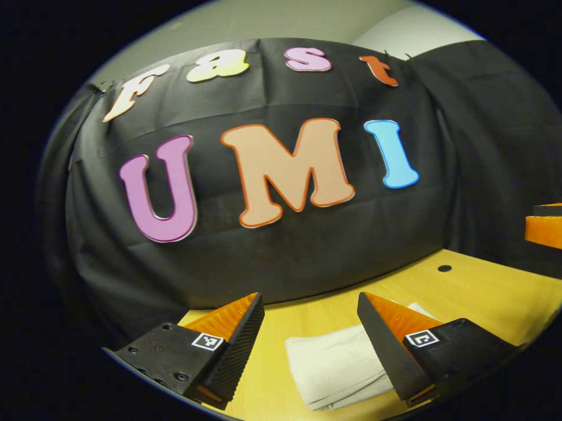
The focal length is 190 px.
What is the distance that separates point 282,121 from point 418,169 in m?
0.531

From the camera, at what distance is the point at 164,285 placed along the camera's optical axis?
0.528 m

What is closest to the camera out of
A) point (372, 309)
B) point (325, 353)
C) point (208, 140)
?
point (372, 309)

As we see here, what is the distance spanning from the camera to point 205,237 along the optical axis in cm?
52.0

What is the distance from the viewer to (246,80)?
0.488 metres

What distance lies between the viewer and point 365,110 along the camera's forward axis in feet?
1.777

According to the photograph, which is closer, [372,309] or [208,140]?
[372,309]

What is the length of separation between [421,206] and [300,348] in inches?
26.42

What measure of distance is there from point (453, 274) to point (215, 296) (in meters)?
0.832

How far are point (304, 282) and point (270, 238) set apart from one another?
0.217 metres

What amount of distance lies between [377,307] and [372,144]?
0.589m

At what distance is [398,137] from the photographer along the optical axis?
1.770 feet

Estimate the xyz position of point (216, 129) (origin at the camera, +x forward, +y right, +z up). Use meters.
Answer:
(0.488, -0.199, 0.269)

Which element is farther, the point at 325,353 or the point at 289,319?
the point at 289,319

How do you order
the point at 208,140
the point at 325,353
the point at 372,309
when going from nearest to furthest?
the point at 372,309, the point at 325,353, the point at 208,140

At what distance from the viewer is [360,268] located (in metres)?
0.564

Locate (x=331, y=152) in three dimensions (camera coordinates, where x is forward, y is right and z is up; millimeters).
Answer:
(520, 146, 197)

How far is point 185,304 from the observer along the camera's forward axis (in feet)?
1.837

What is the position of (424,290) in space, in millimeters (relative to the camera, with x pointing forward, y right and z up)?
(404, 434, -287)

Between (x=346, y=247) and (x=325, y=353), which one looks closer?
(x=325, y=353)

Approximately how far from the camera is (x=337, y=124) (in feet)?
1.716

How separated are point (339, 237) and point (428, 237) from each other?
40.5cm

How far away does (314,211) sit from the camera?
52.4 cm
